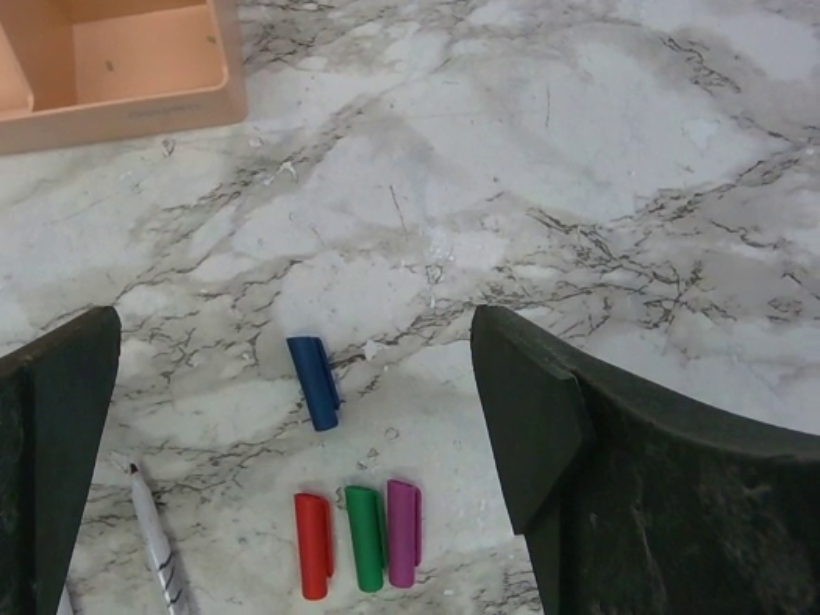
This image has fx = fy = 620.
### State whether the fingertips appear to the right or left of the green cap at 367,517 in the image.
left

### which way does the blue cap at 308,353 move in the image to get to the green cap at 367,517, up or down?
down

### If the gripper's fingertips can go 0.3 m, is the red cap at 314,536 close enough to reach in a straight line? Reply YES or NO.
YES

